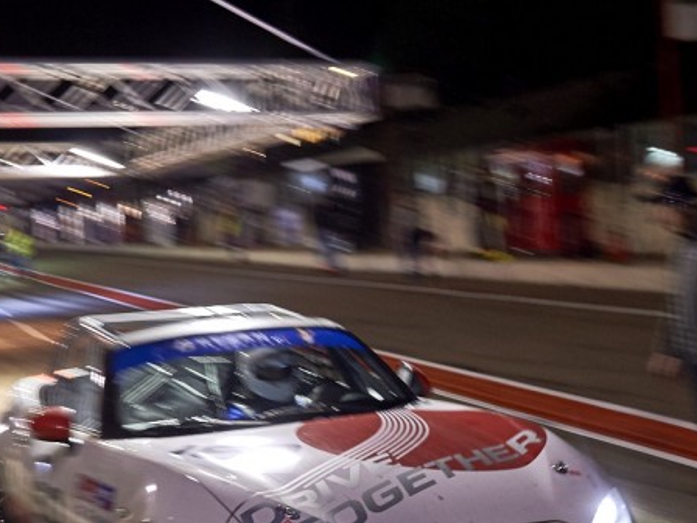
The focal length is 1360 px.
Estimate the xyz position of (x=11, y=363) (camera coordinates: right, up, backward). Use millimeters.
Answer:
(-4697, -1418, -18656)

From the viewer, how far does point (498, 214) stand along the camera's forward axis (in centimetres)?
3463

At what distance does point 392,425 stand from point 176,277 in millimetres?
34305

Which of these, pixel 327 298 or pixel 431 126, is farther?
pixel 431 126

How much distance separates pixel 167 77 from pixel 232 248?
29.0 m

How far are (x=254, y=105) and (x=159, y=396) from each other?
20.6 metres

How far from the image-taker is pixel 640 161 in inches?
1239

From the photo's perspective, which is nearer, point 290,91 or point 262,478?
point 262,478

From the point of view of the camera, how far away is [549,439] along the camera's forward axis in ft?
18.1

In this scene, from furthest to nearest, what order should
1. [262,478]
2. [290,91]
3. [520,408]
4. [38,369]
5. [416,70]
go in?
1. [416,70]
2. [290,91]
3. [38,369]
4. [520,408]
5. [262,478]

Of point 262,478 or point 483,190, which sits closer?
point 262,478

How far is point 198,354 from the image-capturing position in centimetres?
626

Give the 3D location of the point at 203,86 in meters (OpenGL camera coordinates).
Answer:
(-2.77, 3.32, -25.88)

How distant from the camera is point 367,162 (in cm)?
4541

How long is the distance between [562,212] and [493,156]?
377cm

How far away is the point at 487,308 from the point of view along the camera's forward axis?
23094mm

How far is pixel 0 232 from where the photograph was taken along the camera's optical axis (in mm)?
57663

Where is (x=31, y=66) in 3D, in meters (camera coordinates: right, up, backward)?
(-5.44, 3.35, -23.23)

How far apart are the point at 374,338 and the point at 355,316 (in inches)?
153

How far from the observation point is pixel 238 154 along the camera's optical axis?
52786 mm

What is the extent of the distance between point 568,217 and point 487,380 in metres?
18.0

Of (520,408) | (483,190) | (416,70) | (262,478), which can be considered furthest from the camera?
(416,70)

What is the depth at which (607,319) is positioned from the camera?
20064 mm
